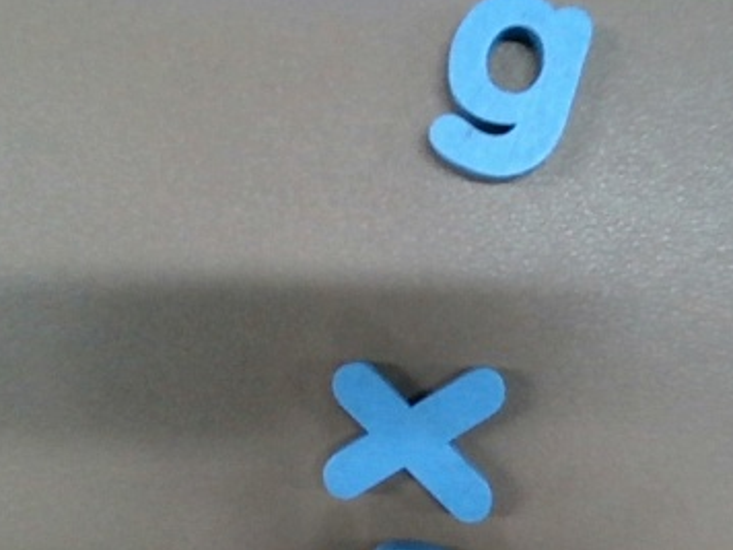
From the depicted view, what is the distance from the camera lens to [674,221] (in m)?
0.144

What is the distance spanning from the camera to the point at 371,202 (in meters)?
0.151

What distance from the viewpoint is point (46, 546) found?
157mm

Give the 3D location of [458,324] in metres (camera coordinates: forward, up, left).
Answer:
(0.148, -0.009, -0.017)

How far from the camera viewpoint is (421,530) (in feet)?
0.489

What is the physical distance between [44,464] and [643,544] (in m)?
0.116

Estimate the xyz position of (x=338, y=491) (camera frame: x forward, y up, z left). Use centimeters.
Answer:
(14.4, -4.0, 0.5)

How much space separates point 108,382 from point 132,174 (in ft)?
0.130

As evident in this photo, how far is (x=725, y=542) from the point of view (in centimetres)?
14.2

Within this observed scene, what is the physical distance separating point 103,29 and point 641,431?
12.5cm

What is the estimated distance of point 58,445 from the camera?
0.157m

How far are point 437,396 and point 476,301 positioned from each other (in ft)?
0.064

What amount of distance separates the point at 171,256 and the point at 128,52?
0.038 m

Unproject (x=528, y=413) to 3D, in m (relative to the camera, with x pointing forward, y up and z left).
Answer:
(0.147, -0.026, -0.031)

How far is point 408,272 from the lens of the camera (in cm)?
15.0

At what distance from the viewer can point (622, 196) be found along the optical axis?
0.476 feet

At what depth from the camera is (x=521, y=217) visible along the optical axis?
147 millimetres

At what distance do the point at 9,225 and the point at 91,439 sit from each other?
43 mm
